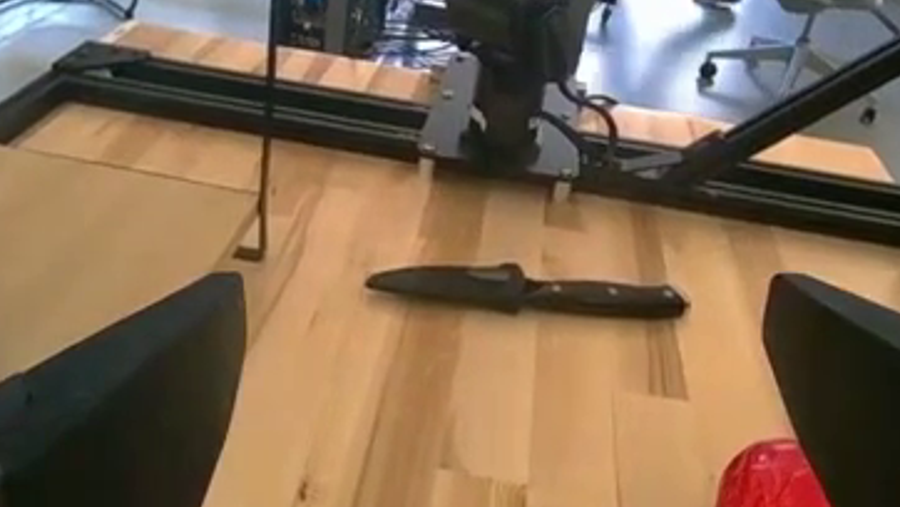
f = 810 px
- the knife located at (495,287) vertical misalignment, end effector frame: down 18.4 centimetres
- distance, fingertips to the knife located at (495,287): 39.6 centimetres
